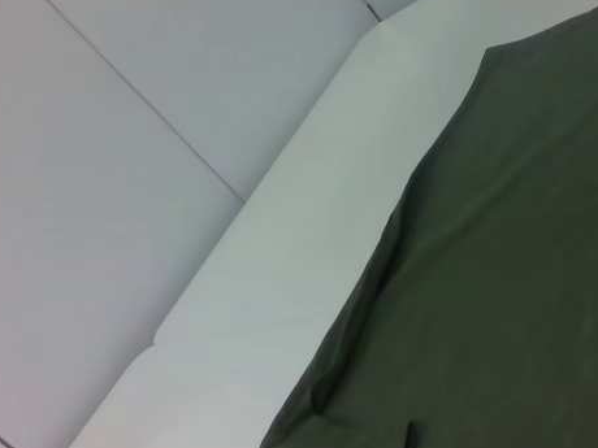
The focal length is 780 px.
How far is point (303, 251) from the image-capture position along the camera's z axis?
2.407ft

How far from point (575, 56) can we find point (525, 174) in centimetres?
14.0

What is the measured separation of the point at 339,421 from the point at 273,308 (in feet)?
0.70

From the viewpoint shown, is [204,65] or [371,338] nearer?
[371,338]

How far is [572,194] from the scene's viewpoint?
48.8 cm

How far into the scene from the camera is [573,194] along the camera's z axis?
0.49 meters

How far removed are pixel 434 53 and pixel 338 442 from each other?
0.54 metres

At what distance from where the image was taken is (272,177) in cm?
97.4

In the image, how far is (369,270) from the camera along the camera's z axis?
1.875ft

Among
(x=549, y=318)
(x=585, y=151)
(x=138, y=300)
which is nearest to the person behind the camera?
(x=549, y=318)

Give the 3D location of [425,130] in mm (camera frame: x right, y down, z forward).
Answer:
(119, -88, 735)

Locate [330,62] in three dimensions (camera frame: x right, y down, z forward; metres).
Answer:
(0.045, -0.230, 1.115)

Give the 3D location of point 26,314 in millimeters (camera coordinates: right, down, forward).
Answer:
(-279, 93, 815)

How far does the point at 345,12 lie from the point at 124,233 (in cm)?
48.1

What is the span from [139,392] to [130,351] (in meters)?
0.11

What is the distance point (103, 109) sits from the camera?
89.5cm

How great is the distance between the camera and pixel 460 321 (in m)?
0.47

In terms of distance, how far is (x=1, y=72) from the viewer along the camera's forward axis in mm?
825

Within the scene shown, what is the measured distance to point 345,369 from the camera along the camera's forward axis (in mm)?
524

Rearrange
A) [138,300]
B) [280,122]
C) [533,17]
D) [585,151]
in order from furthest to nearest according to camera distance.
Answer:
[280,122] > [138,300] > [533,17] > [585,151]

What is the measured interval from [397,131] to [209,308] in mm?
260

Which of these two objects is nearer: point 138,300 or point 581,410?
point 581,410

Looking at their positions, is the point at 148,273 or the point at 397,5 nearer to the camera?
the point at 148,273
